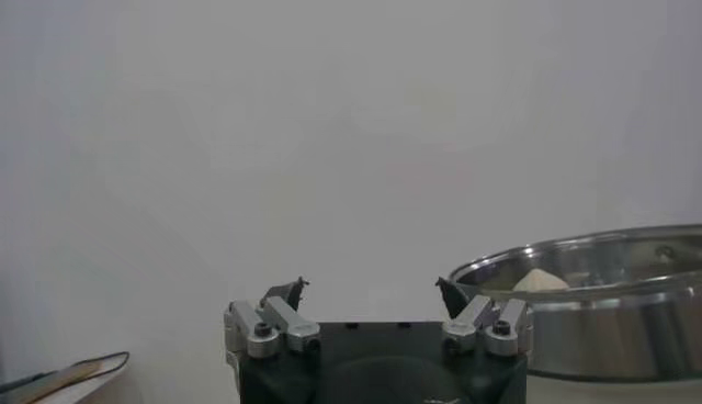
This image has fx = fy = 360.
Q: Estimate the distance that separates the steamer located at (x=592, y=317) and the point at (x=237, y=260). (in cm) Tell me briefly.
A: roughly 57.0 centimetres
Q: How far is the point at (x=234, y=180) located from the point at (x=68, y=359), in cm? Tell me briefly.
A: That's roughly 44.8 centimetres.
Q: Out of the steamer located at (x=592, y=317) and the point at (x=234, y=180), which is closer in? Tell me briefly.
A: The steamer located at (x=592, y=317) is the nearer one.
